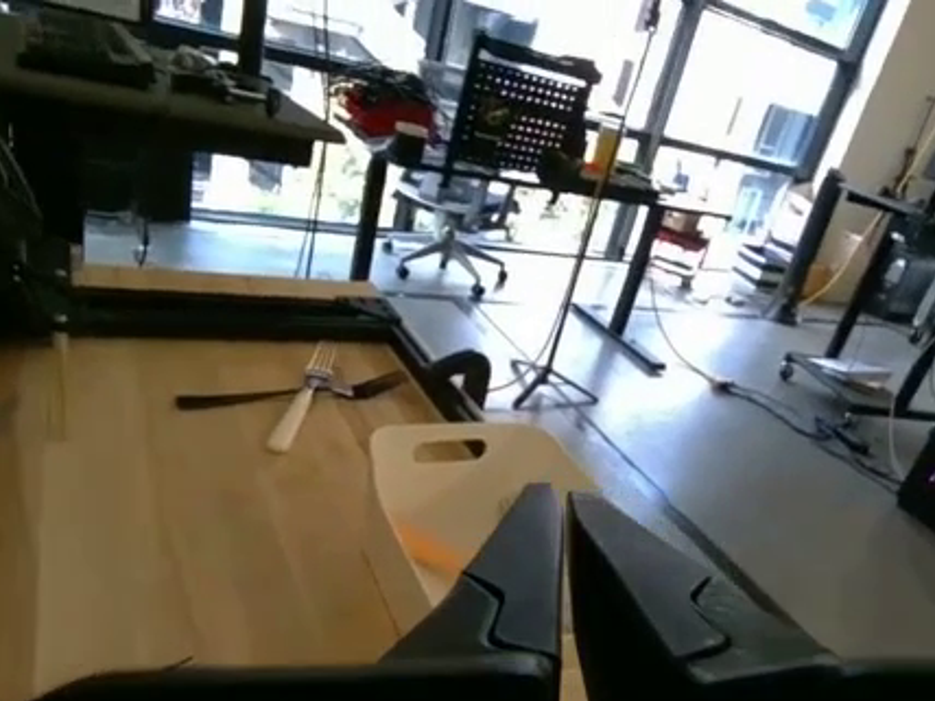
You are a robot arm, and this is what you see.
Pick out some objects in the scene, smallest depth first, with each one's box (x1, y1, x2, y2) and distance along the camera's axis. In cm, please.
1. fork with white handle: [267, 343, 336, 454], 67.7 cm
2. black keyboard: [17, 9, 155, 90], 91.7 cm
3. office chair: [398, 33, 601, 299], 240.0 cm
4. orange object: [585, 122, 620, 175], 275.2 cm
5. black standing desk: [350, 148, 658, 280], 277.9 cm
6. black tripod stand: [511, 2, 658, 408], 289.8 cm
7. office chair: [393, 173, 516, 299], 357.7 cm
8. black standing desk: [572, 199, 732, 373], 364.2 cm

